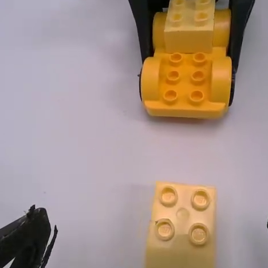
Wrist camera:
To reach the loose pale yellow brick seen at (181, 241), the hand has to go right.
